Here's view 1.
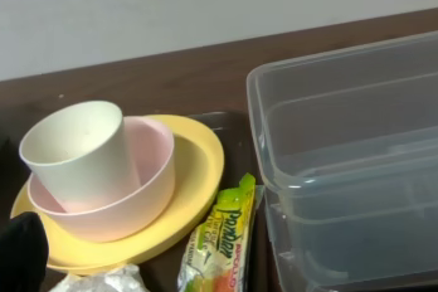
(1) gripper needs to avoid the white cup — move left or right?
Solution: right
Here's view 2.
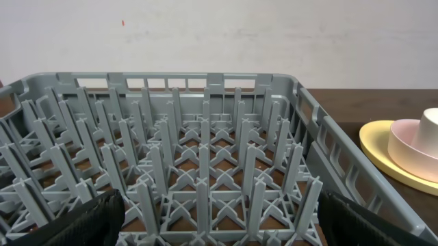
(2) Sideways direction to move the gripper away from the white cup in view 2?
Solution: left
